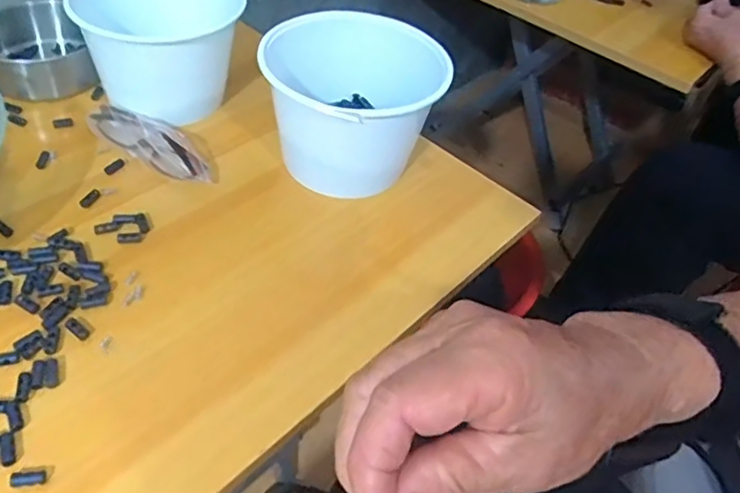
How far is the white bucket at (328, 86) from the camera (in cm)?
56.5
